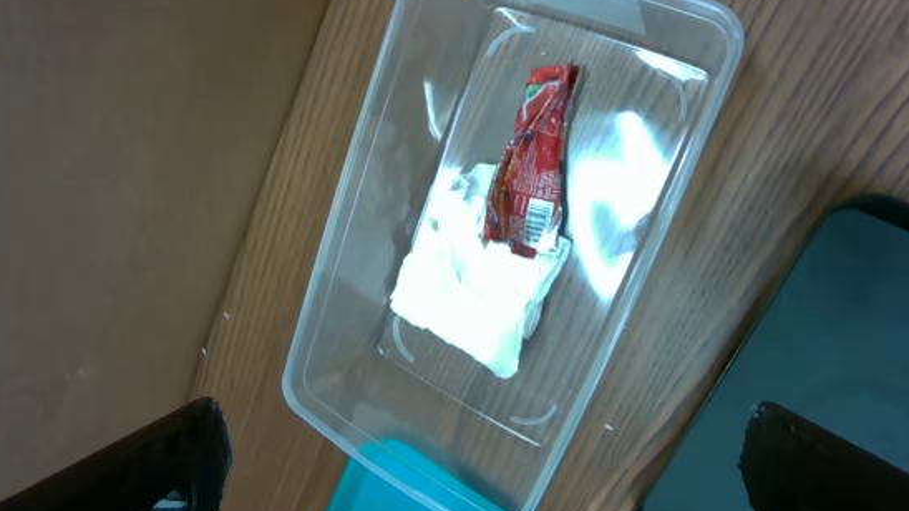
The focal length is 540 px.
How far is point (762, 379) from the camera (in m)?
0.34
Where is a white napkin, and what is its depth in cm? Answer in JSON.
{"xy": [471, 289], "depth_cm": 38.9}
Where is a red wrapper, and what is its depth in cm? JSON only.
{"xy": [523, 219], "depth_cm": 35.7}
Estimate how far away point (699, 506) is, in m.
0.36
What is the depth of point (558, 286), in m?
0.39
